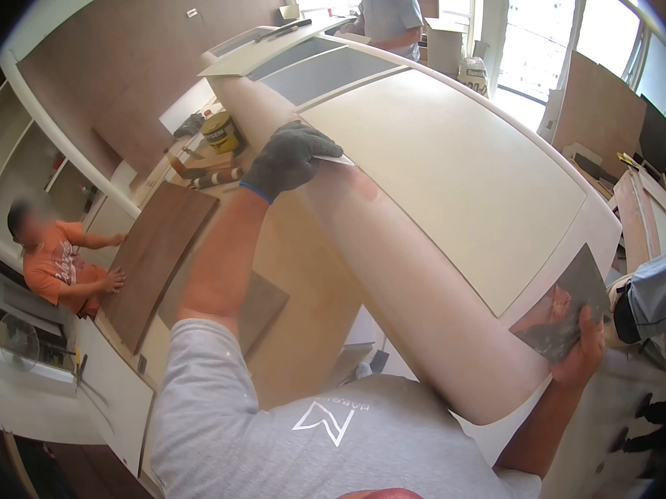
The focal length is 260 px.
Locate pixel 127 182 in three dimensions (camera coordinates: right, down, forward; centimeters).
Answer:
(-167.2, -54.6, 151.9)

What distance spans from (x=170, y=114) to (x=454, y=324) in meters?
2.492

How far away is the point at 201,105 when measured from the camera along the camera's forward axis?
7.078 feet

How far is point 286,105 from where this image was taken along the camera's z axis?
565 millimetres

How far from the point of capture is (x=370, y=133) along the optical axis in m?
0.465

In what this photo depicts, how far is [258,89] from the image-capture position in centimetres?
64.5

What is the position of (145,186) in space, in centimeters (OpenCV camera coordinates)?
(-149.7, -50.4, 158.7)

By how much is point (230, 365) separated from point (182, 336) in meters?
0.072

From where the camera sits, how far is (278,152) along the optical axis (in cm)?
35.1

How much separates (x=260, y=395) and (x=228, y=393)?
1.587 ft

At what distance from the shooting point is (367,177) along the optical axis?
0.417m

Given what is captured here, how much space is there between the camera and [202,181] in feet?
3.384

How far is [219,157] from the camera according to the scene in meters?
1.060

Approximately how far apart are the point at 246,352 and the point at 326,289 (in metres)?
0.314

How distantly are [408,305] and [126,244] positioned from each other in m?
1.327

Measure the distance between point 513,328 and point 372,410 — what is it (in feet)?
0.674

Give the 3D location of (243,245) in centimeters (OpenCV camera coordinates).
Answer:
(-12.6, -0.6, 34.6)

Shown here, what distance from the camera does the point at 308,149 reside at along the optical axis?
1.184 feet
